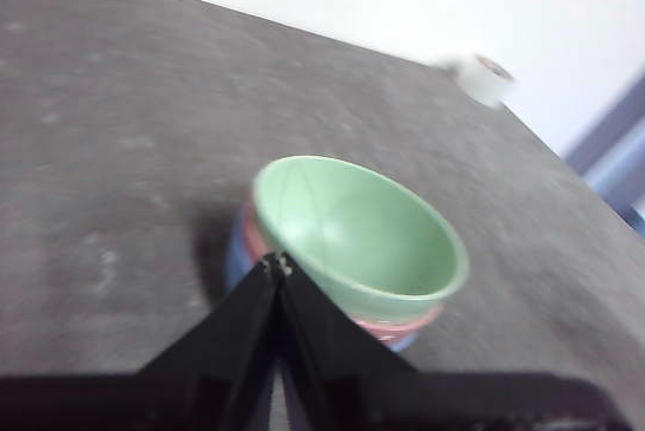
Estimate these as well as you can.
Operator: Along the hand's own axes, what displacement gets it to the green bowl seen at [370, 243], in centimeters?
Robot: You'd move 7.7 cm to the right, 14.4 cm down and 27.2 cm forward.
